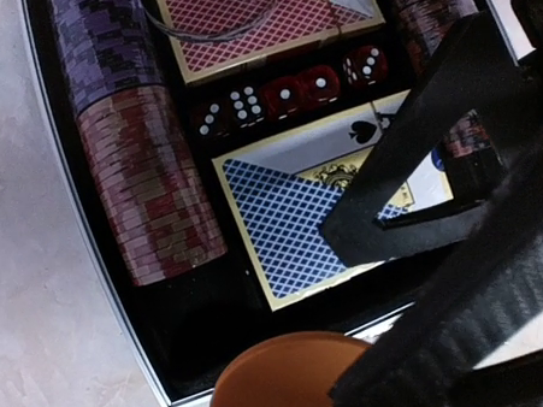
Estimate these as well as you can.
[INFO] the point at x=237, y=54 distance to camera: 7 in.
[INFO] estimated depth of the point at x=405, y=116: 4 in.
[INFO] measured distance the point at x=47, y=194 to the point at x=88, y=49: 3 in.
[INFO] camera proximity the point at x=195, y=194 vs the point at x=47, y=194: The point at x=195, y=194.
[INFO] camera depth of the point at x=513, y=101: 4 in.
[INFO] the point at x=88, y=49 camera distance: 6 in.
[INFO] estimated depth of the point at x=342, y=223: 5 in.
[INFO] distance from the point at x=237, y=54 to the point at x=405, y=116: 3 in.
